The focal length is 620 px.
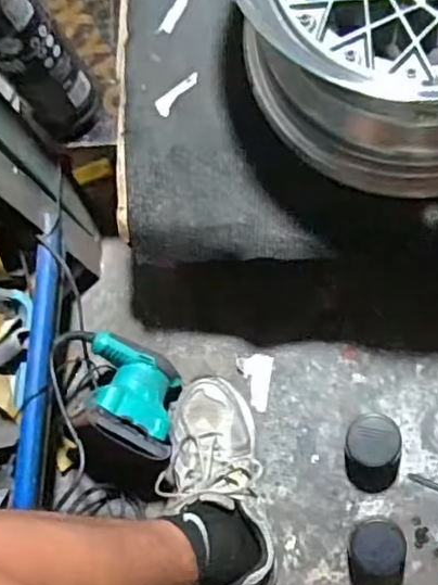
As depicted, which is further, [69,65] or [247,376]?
[247,376]

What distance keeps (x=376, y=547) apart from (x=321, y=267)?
1.173 feet

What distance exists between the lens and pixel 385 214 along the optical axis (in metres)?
0.762

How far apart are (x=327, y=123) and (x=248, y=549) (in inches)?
18.58

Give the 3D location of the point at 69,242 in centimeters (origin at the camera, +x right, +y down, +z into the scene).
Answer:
(-18.1, -5.4, 82.2)

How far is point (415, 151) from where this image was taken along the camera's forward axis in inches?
27.38

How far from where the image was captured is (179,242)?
73.3 cm

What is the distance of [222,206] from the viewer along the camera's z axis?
717 mm

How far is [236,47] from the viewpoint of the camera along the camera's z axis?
2.500 ft

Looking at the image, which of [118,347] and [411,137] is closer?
[411,137]

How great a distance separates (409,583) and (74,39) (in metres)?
0.778

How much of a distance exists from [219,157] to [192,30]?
0.497 ft

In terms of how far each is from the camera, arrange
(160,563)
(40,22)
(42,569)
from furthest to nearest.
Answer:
(40,22) → (160,563) → (42,569)

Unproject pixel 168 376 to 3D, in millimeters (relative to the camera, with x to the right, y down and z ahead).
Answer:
(-63, 111, 801)

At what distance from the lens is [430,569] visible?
0.697 m

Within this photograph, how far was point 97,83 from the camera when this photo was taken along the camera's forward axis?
0.806m

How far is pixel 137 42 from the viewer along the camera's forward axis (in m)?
0.783

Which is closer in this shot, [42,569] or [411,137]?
[42,569]

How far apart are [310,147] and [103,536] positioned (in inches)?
18.00

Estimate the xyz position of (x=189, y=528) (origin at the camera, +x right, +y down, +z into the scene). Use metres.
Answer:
(-0.032, 0.249, 0.625)

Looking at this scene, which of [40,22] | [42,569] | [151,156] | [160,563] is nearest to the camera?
[42,569]

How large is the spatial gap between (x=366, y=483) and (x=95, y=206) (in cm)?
55.0

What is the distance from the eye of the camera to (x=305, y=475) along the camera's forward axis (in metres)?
0.771
